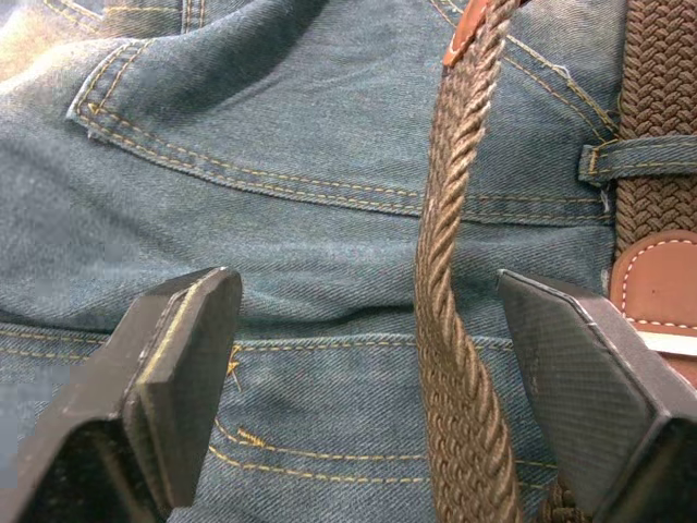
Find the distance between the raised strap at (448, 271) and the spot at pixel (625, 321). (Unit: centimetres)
about 3.2 centimetres
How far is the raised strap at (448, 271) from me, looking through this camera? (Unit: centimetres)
about 8.7 centimetres
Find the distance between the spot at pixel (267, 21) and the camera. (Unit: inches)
about 7.4 inches
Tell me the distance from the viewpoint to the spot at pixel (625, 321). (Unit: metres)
about 0.068 metres
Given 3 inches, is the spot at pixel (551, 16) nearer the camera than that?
no
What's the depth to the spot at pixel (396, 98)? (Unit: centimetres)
about 18.5 centimetres
